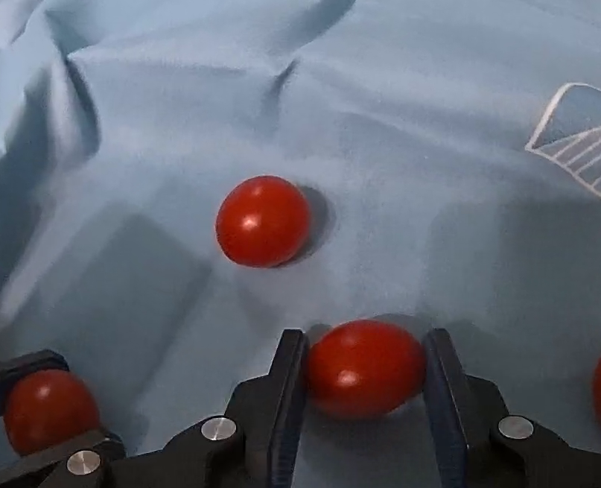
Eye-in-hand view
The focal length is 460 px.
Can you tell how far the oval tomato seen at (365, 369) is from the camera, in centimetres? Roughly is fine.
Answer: approximately 10 centimetres
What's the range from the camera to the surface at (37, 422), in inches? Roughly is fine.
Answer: approximately 4 inches
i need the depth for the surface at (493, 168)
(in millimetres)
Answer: approximately 130 millimetres
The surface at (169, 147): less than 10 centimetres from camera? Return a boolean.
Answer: false
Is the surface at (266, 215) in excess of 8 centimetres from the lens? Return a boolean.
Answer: true
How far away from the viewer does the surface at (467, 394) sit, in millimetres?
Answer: approximately 87 millimetres
